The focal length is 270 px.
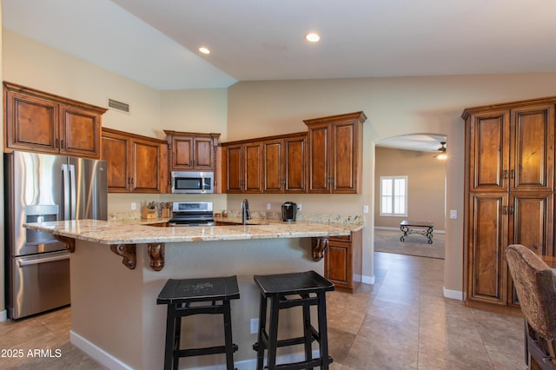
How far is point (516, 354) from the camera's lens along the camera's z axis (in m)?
2.23

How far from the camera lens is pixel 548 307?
47.1 inches

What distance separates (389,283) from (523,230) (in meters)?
1.79

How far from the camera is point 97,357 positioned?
2.09m

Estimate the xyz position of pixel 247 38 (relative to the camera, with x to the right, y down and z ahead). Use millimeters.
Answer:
(-345, -1639, 2986)

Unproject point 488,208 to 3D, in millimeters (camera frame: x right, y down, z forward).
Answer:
(2410, 263, 3051)

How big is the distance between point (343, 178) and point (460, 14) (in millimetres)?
2090

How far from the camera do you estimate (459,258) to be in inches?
137

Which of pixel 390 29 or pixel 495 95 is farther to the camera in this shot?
pixel 495 95

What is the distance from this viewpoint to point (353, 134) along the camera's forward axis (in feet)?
12.0

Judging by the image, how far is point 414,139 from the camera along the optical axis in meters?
7.08

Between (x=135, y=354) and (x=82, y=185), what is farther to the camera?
(x=82, y=185)

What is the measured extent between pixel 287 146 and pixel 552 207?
3.18 metres

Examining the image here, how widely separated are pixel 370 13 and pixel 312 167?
81.2 inches

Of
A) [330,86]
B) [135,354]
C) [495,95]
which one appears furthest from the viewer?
[330,86]

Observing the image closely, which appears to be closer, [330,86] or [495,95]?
[495,95]

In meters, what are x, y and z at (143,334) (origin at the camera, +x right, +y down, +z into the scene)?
(-0.90, 1.00, 1.79)

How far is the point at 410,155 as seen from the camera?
9.44 meters

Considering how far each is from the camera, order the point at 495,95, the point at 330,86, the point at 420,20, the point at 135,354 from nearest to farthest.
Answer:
the point at 135,354 < the point at 420,20 < the point at 495,95 < the point at 330,86

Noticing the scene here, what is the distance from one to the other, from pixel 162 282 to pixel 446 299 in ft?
11.4

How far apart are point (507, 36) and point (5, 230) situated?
208 inches

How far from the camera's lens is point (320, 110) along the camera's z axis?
4.29 meters

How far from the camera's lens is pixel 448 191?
355 cm
